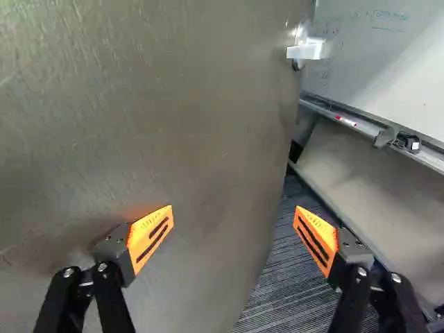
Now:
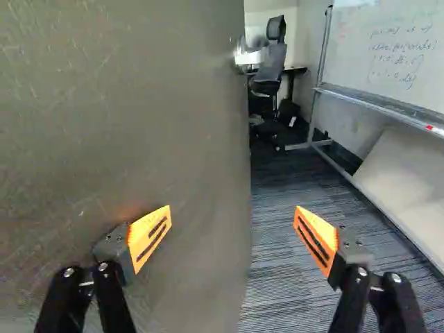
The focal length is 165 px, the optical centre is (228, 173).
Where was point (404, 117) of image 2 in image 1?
[321, 110]
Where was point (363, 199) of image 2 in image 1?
[300, 181]
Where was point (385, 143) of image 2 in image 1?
[316, 133]
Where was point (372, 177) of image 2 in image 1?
[309, 162]
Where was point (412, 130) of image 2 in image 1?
[333, 121]
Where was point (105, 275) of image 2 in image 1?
on the gripper
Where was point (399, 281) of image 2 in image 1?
on the gripper
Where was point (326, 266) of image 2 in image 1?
on the gripper
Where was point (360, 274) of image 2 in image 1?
on the gripper
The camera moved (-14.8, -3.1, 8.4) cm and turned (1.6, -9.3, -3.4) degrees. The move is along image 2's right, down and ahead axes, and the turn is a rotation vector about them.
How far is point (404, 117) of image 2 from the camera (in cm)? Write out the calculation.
Same point in image 1: (321, 110)
Lens distortion: too large to triangulate
Depth: about 79.2 cm
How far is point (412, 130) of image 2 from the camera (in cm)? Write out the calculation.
Same point in image 1: (333, 121)
Lens distortion: too large to triangulate
Depth: about 93.2 cm
